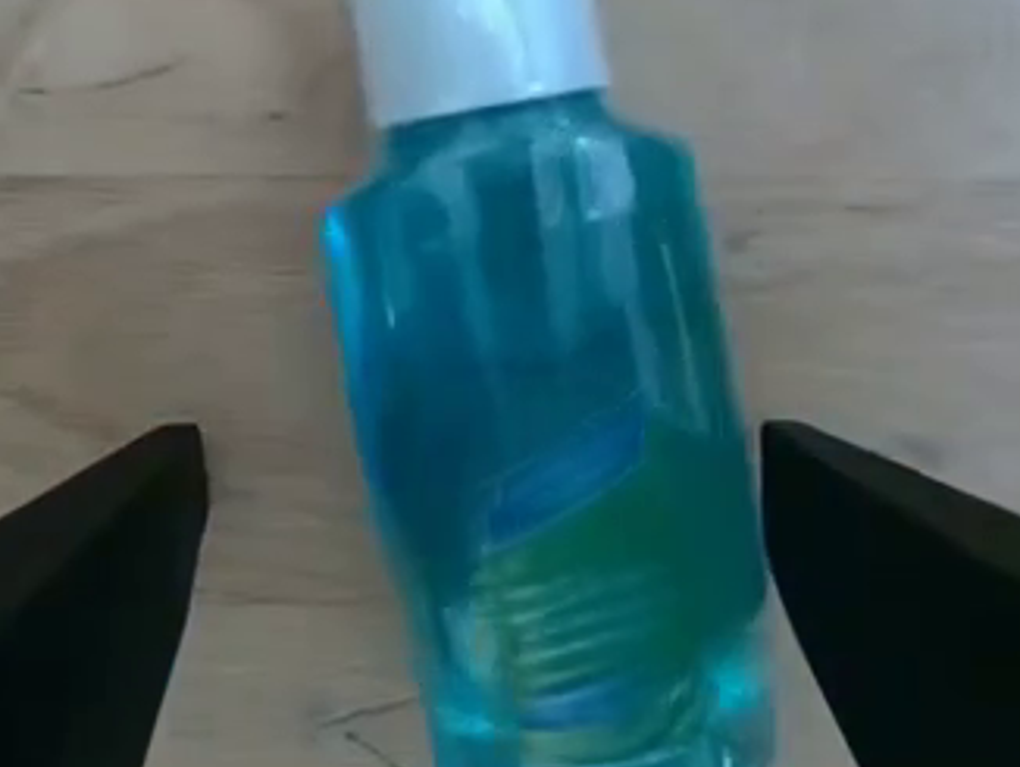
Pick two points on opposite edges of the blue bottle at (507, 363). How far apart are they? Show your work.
Real size ≈ 3.7 cm
Endpoints: (348, 397), (725, 317)
Size in pixels = sqrt((725 - 348)^2 + (397 - 317)^2) = 385 px
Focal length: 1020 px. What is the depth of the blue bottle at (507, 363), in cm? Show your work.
Depth = focal length * real size / size in pixels = 1020 * 3.7 / 385 = 9.8 cm
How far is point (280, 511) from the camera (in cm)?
11.6
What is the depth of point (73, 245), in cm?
11.1
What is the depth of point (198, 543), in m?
0.11
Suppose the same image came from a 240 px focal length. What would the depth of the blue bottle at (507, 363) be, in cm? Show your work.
Depth = focal length * real size / size in pixels = 240 * 3.7 / 385 = 2.3 cm
